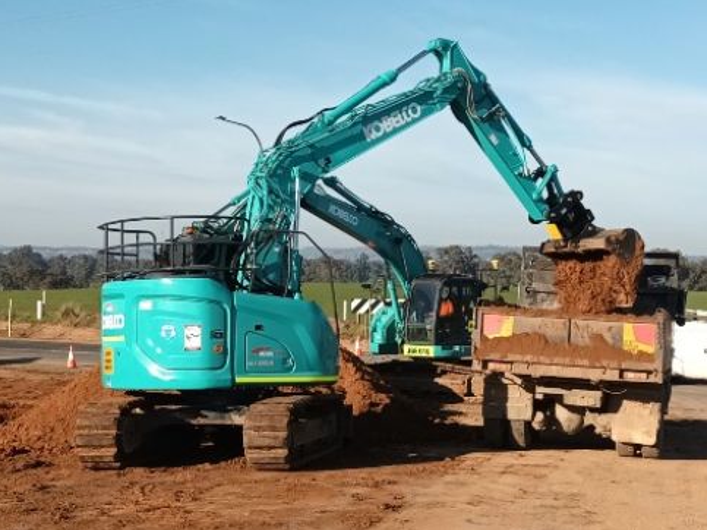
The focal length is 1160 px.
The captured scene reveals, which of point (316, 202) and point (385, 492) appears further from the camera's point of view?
point (316, 202)

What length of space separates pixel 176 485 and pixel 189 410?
1505mm

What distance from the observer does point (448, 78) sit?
58.5 feet

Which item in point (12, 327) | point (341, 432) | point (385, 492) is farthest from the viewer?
point (12, 327)

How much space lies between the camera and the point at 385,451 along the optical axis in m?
16.6

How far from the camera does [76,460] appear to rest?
1489 centimetres

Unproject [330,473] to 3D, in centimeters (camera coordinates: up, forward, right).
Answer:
(-260, 1432, -29)

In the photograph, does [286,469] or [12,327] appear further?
[12,327]

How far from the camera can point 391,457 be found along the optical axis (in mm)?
15999

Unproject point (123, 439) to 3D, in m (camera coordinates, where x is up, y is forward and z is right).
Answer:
(-2.15, 14.21, -2.81)

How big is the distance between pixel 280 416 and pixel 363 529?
3068 mm

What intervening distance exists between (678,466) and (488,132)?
5.96 meters

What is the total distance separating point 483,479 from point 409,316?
24.3 ft

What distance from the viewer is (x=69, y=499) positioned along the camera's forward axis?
12.2 metres

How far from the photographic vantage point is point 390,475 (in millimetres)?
14322

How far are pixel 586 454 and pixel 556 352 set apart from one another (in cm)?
172

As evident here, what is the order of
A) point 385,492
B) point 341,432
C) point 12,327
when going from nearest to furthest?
point 385,492 → point 341,432 → point 12,327

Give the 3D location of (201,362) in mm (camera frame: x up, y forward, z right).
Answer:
(-1172, 13857, -1811)

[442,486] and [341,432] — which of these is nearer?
[442,486]

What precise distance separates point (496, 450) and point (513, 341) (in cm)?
174

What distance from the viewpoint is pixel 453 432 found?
17.7m

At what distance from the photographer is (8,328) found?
47216mm

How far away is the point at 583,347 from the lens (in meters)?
15.3
